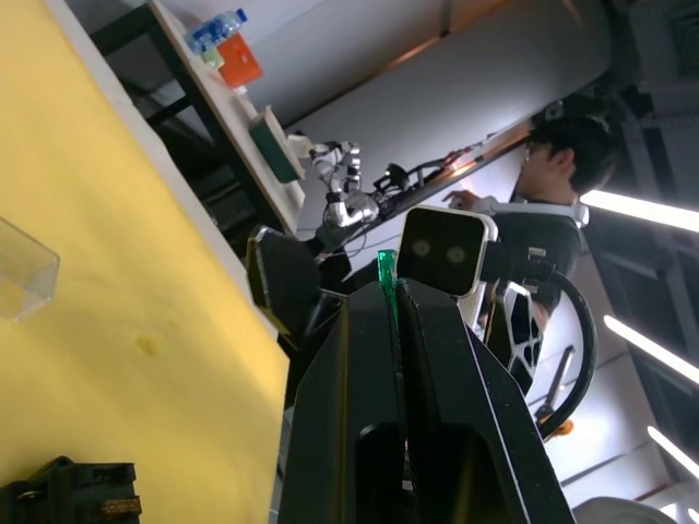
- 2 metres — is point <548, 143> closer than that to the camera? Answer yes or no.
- Yes
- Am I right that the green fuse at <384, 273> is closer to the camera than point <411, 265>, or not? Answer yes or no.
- Yes
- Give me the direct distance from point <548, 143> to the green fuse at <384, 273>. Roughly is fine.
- Approx. 116 centimetres
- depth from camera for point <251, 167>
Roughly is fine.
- Approx. 120 centimetres
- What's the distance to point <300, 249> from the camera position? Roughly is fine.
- Approx. 17 centimetres
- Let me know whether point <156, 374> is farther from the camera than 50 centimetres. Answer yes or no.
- No
